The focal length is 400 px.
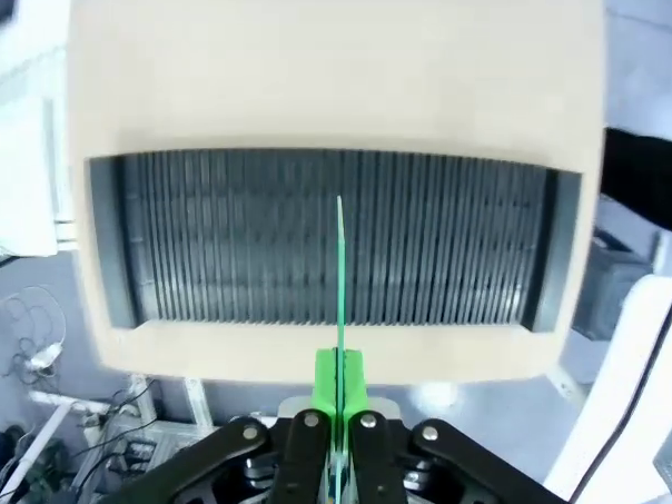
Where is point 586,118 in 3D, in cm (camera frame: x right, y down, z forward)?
(28.3, -15.3, 37.0)

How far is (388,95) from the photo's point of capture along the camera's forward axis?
0.36 m

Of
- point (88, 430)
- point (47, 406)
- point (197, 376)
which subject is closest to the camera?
point (197, 376)

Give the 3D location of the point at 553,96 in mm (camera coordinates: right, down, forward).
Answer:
(234, -170, 363)

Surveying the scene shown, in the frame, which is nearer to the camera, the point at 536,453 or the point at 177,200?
the point at 177,200

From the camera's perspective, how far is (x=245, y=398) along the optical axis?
1514 millimetres

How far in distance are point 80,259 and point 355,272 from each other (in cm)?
31.2

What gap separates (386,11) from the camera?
33.3 cm

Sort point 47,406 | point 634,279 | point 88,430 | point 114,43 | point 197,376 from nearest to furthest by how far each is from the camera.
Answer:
point 114,43 → point 197,376 → point 634,279 → point 88,430 → point 47,406

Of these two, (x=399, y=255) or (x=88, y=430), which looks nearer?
(x=399, y=255)

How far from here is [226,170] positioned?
0.35 metres

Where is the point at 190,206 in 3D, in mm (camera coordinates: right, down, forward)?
(-138, -44, 361)

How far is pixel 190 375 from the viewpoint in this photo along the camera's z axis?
44.4 centimetres

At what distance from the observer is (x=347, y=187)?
364 millimetres

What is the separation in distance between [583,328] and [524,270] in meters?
0.88

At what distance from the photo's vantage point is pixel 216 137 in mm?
364

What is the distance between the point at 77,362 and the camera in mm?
1440

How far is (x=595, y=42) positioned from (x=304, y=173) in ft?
1.21

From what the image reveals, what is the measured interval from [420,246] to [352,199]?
83 mm

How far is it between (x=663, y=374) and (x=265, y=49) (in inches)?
31.19

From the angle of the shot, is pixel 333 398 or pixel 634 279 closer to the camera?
pixel 333 398

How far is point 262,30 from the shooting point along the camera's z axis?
13.13 inches
